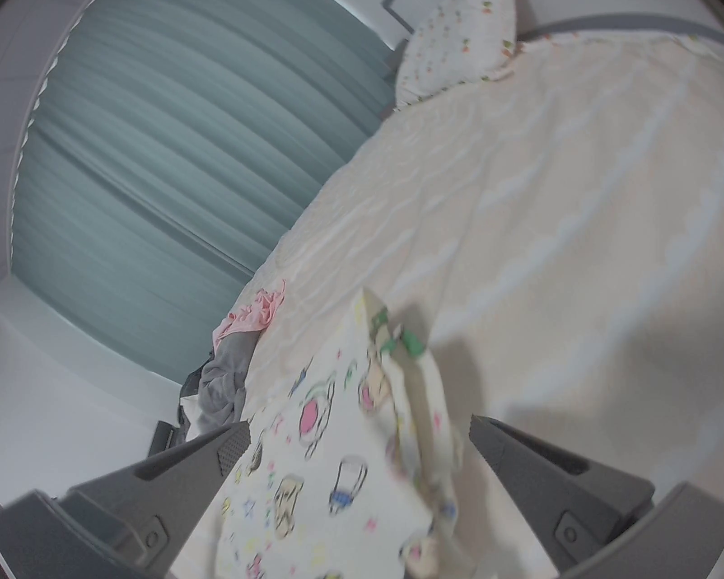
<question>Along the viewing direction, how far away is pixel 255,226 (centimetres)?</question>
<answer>about 142.3 centimeters</answer>
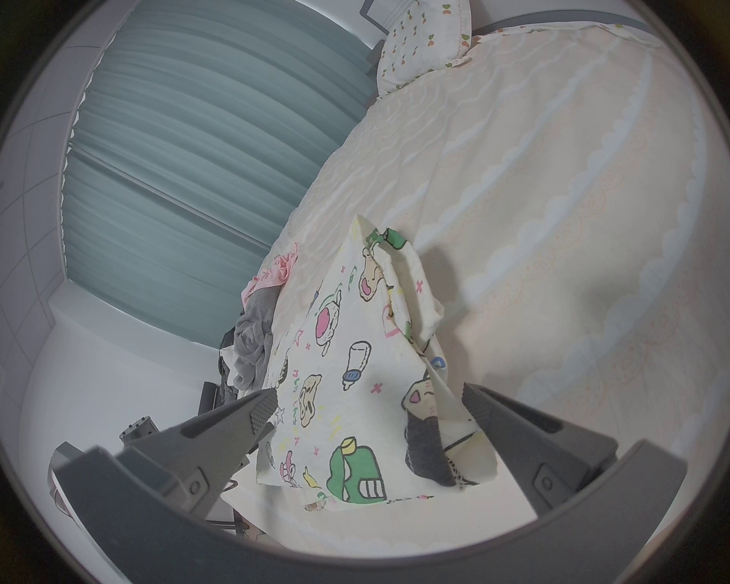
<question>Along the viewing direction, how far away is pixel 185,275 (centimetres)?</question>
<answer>about 144.2 centimeters</answer>
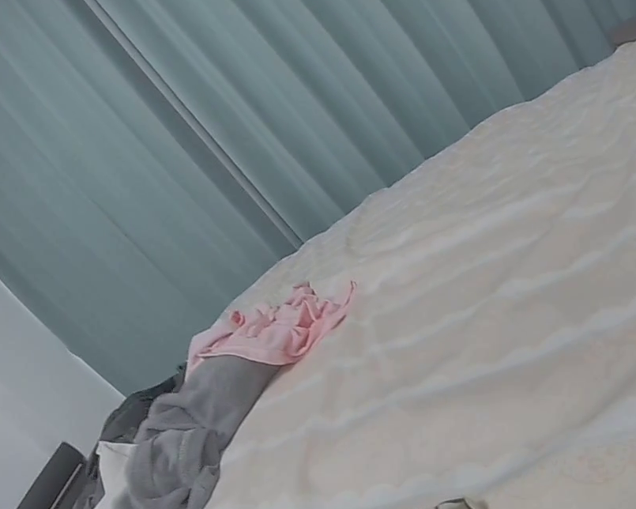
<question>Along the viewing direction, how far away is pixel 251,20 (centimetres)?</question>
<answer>about 140.9 centimeters</answer>
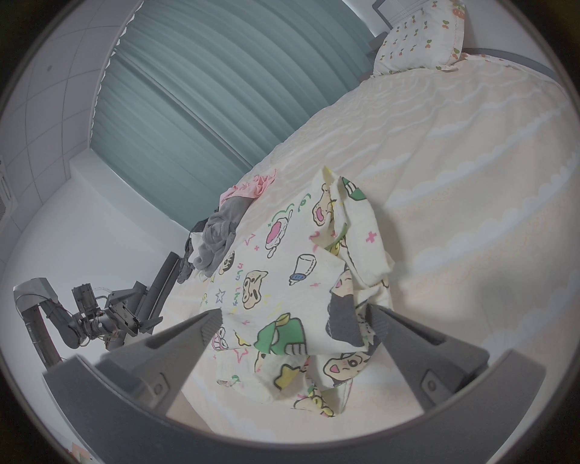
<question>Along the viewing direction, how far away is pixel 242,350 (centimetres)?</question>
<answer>about 14.0 centimeters</answer>
